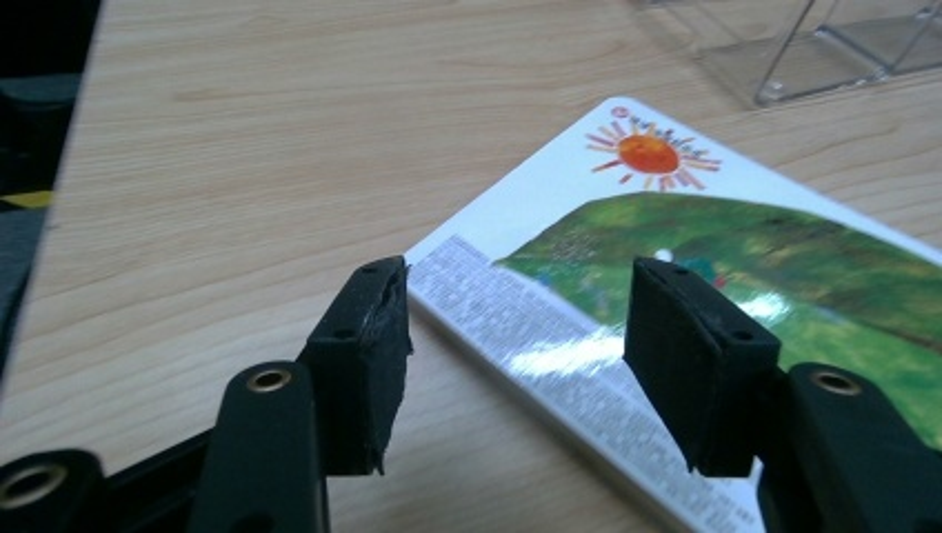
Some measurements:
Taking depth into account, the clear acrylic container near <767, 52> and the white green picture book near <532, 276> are 8.1 in apart.
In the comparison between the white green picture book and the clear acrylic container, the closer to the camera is the white green picture book.
